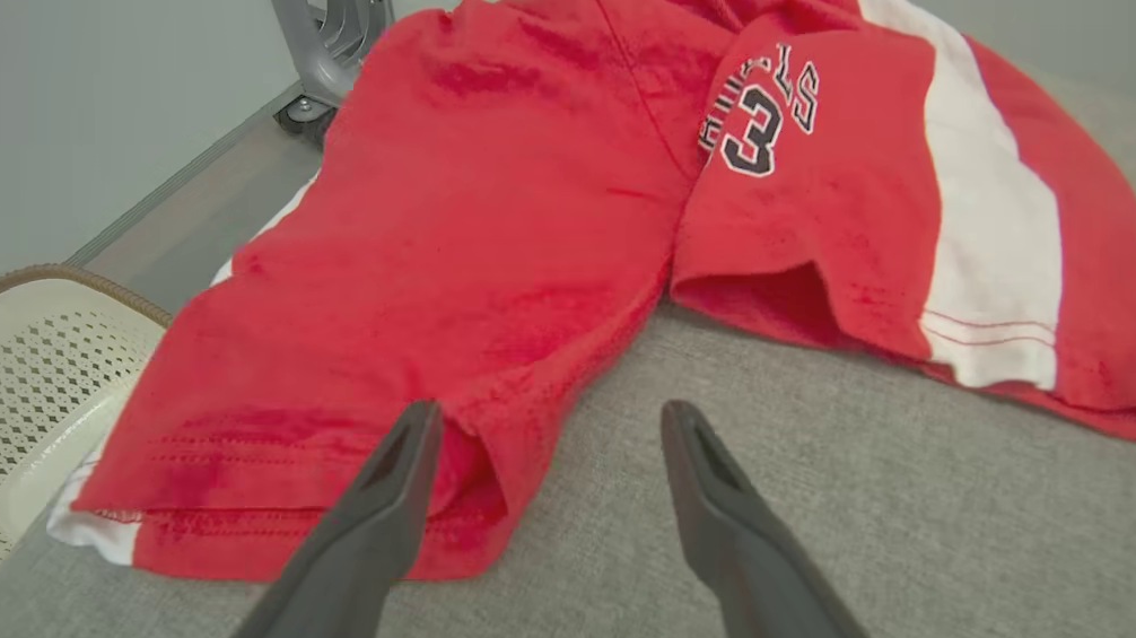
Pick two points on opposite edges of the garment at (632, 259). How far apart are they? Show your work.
Physical span ≈ 30.0 cm
Opposite edges: (161, 344), (1121, 171)
Span in the image = √((1121 - 161)² + (344 - 171)²) = 975 px
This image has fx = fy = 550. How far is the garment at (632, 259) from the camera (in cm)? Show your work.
Depth = focal length · physical span / span in the image = 550 · 30.0 / 975 = 16.9 cm
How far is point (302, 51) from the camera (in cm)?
67.1
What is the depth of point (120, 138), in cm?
53.3
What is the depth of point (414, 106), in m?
0.23
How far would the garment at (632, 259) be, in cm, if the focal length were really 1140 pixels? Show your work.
Depth = focal length · physical span / span in the image = 1140 · 30.0 / 975 = 35.1 cm
